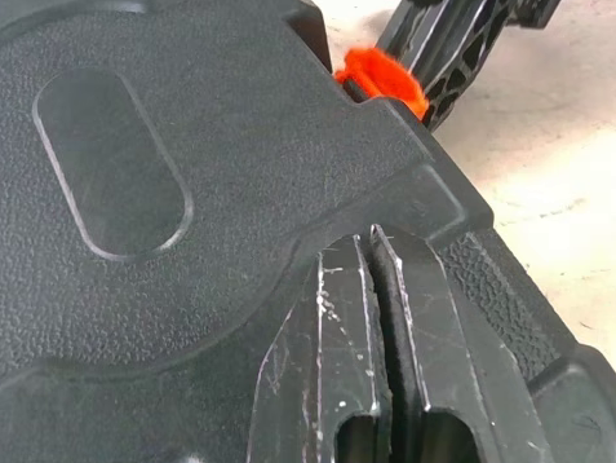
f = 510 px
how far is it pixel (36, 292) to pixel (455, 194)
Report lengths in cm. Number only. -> 9.7
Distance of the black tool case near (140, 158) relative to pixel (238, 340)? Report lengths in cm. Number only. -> 4.9
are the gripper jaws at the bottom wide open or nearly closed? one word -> closed
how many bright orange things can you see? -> just one
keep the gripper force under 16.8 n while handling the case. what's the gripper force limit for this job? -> the gripper force has to stay under 16.8 n.
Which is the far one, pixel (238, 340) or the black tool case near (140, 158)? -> black tool case near (140, 158)
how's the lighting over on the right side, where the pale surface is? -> it's bright there, with parts of the pale surface looking washed out.
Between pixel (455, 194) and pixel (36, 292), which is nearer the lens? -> pixel (36, 292)
